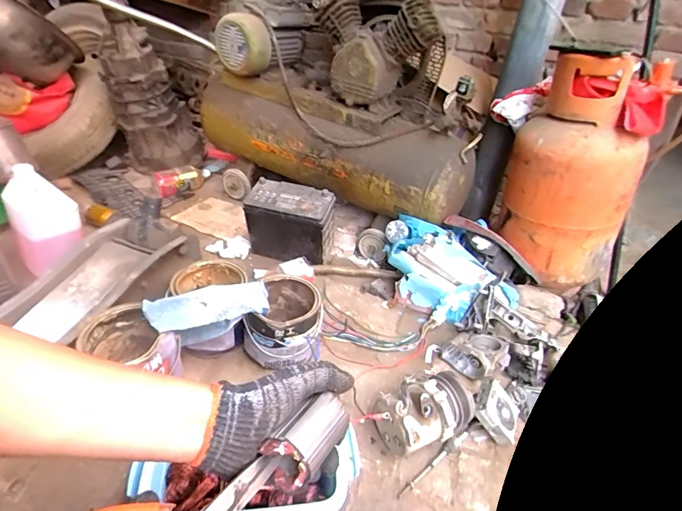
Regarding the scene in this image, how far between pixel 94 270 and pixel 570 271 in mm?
1155

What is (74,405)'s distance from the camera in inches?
11.03

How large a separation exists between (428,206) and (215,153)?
3.502 feet

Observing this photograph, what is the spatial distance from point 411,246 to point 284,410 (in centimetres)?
80.1

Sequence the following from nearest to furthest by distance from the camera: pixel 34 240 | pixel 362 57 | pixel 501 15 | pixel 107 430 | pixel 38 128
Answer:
1. pixel 107 430
2. pixel 34 240
3. pixel 362 57
4. pixel 501 15
5. pixel 38 128

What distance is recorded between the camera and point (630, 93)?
0.83 metres

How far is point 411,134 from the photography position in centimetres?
115.2

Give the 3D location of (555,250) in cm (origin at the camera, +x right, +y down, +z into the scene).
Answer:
(54.7, -1.4, 102.7)

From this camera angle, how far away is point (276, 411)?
0.32m

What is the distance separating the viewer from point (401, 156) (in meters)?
1.13

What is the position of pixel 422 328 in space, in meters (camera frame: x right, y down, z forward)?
(0.202, 0.181, 1.000)

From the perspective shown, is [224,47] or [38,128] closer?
[224,47]

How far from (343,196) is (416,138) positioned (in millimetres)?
300

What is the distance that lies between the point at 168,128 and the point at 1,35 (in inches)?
21.13

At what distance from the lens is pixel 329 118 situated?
1.25m

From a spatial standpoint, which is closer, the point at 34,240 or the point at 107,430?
the point at 107,430

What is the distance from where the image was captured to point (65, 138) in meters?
1.45

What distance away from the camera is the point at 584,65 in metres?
0.84

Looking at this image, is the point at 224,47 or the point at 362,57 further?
the point at 224,47

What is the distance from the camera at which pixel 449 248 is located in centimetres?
104.3

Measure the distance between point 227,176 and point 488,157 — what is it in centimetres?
91.1

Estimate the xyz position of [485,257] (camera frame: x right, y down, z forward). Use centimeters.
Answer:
(37.1, 0.5, 103.1)

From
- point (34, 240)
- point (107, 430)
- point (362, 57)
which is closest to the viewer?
point (107, 430)
